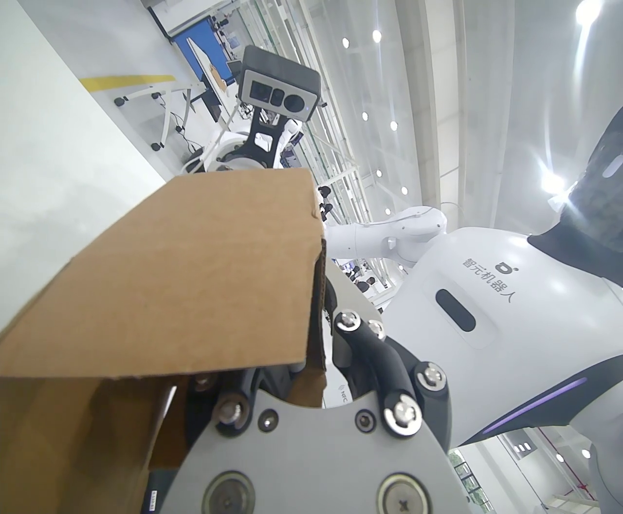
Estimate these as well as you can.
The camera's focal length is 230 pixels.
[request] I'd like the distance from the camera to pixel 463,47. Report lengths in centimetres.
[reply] That's 355.0 cm.
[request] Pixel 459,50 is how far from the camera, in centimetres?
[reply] Somewhere near 363.0 cm.
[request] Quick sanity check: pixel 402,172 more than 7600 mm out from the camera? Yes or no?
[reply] No.
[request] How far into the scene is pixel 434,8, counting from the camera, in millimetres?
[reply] The camera is 3266 mm from pixel 434,8.
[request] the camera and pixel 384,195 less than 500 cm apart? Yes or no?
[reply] No.
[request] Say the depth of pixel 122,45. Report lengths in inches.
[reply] That's 84.4 in.
